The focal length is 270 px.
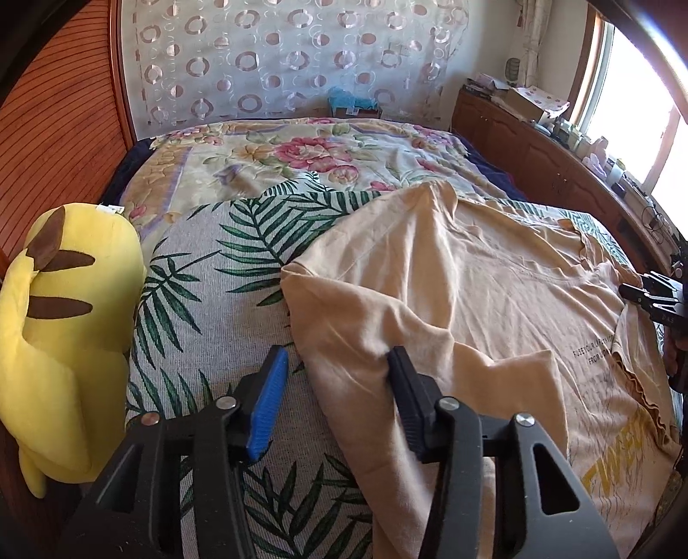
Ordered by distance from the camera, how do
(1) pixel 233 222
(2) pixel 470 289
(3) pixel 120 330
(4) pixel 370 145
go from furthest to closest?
1. (4) pixel 370 145
2. (3) pixel 120 330
3. (1) pixel 233 222
4. (2) pixel 470 289

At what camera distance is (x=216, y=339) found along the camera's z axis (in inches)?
5.11

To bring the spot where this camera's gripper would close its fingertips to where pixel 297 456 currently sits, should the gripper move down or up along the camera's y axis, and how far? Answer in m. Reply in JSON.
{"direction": "down", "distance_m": 0.040}

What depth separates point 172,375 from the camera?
114 millimetres

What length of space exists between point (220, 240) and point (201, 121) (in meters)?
1.812

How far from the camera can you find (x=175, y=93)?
44.36 inches

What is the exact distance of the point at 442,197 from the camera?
0.684 ft

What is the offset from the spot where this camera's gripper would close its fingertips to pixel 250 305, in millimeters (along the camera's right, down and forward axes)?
(-48, -26, 14)

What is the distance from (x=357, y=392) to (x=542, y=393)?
10.2cm

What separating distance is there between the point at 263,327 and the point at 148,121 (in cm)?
201.6

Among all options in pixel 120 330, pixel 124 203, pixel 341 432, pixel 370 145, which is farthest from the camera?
pixel 370 145

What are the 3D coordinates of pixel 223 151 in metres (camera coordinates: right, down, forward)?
(-0.380, -0.461, 0.749)

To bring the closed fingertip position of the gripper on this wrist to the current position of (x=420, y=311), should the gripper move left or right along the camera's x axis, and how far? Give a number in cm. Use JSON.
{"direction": "right", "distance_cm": 4.7}

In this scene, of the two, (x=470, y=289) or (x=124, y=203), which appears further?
(x=124, y=203)

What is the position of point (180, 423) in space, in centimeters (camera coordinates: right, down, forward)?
(-5.0, 4.3, 6.7)

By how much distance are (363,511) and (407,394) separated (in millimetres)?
64

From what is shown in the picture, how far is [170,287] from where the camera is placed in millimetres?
144

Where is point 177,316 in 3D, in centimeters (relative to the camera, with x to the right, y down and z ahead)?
(-9.2, 1.6, 13.4)

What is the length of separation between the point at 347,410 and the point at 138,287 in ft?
1.233

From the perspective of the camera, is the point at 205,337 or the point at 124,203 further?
the point at 124,203

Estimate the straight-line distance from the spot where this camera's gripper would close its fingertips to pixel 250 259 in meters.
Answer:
0.083

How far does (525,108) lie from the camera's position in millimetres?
1064

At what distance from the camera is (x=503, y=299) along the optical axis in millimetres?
160

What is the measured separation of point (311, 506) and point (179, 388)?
0.277 ft

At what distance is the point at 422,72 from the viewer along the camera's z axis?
133.4 centimetres

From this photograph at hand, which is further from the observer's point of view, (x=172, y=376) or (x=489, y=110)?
(x=489, y=110)

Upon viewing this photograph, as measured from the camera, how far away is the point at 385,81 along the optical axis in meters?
1.397
